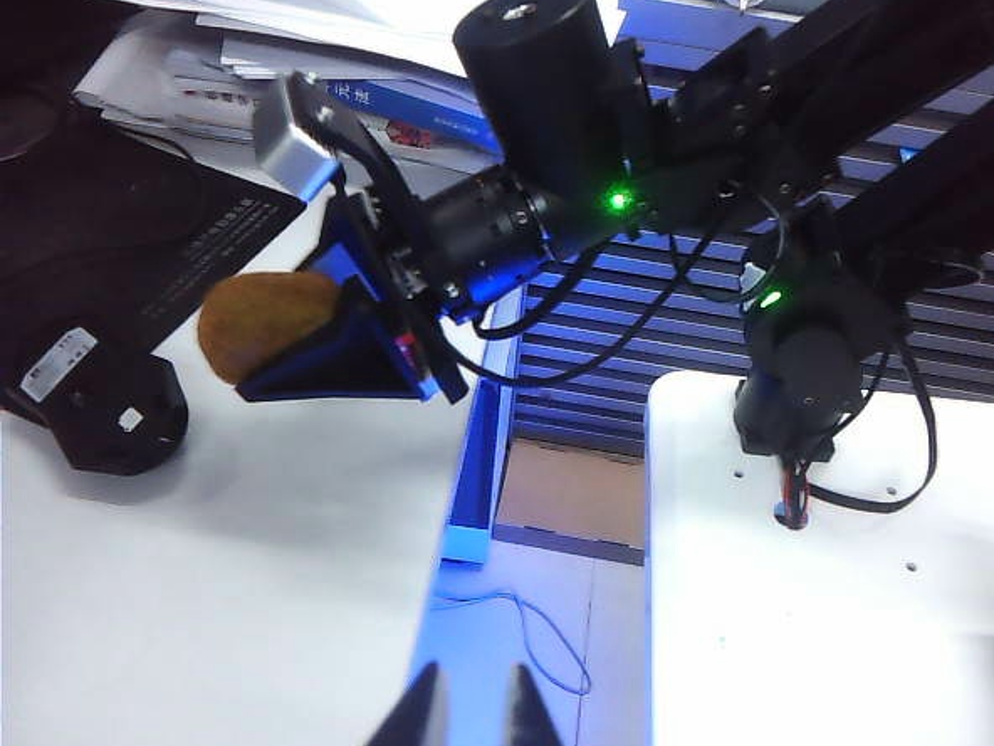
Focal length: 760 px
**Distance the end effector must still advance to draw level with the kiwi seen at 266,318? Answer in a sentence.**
In the gripper's forward direction, the gap from the tips to the kiwi seen at 266,318 measures 9.5 inches.

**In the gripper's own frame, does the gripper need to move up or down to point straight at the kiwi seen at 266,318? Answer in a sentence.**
To aim directly at the kiwi seen at 266,318, the end effector must shift, in its own frame, down.

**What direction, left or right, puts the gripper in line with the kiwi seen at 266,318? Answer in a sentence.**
In the photo, the kiwi seen at 266,318 is found to the left of the gripper.

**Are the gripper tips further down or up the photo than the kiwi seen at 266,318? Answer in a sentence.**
The gripper tips are further down in the photo.

